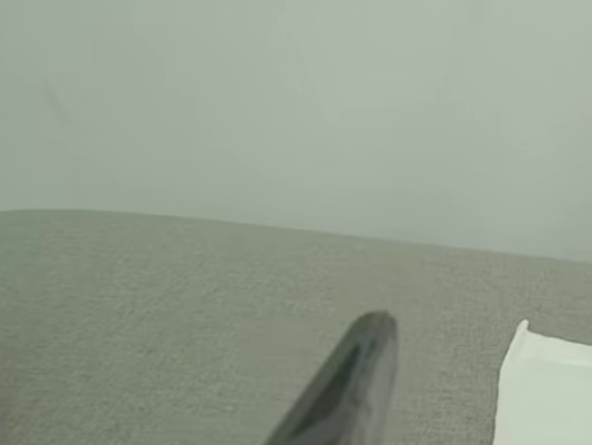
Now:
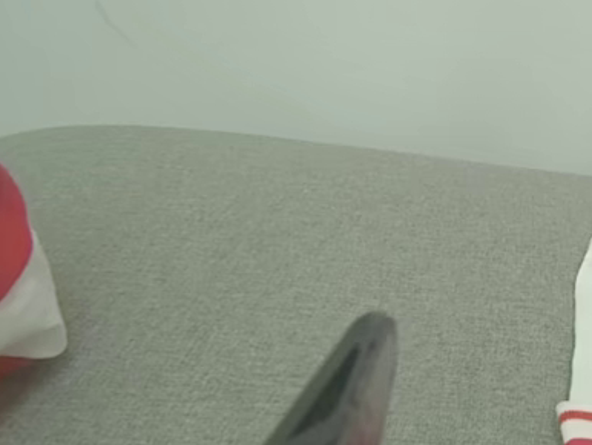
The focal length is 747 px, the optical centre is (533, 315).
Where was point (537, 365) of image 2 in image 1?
out of view
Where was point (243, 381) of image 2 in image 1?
out of view
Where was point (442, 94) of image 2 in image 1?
[387, 175]
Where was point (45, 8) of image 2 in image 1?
out of view
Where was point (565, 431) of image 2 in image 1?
out of view
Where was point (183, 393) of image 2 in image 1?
out of view
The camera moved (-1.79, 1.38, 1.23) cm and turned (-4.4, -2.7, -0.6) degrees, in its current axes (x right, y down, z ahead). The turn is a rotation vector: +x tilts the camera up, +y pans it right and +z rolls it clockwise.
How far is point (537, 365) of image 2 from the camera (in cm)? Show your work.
Match in image 1: out of view, so can't triangulate
Depth ≈ 27.5 cm
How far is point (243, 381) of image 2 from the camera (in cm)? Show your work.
Match in image 1: out of view, so can't triangulate
Depth ≈ 25.4 cm
